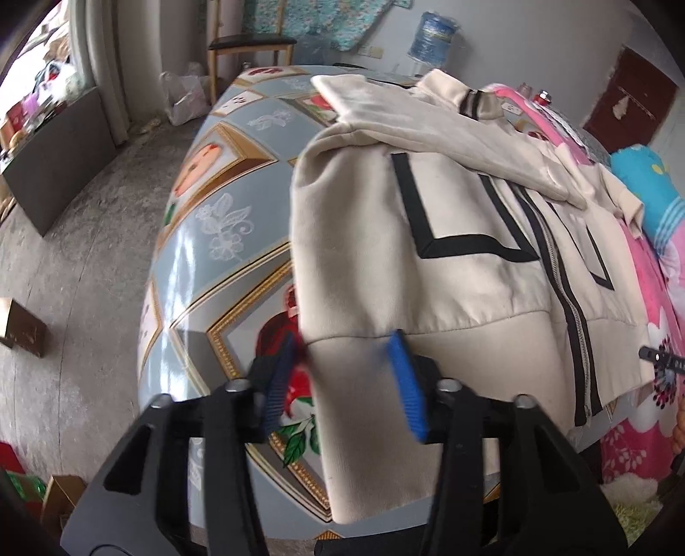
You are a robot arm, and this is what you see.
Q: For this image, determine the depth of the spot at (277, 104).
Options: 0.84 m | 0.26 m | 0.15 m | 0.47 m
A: 0.26 m
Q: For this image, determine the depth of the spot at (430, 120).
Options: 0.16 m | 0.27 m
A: 0.27 m
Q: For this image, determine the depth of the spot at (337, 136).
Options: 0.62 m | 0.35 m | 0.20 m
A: 0.20 m
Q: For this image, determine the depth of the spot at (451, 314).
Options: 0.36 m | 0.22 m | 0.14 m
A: 0.14 m
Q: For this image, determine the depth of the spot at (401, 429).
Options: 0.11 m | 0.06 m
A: 0.11 m
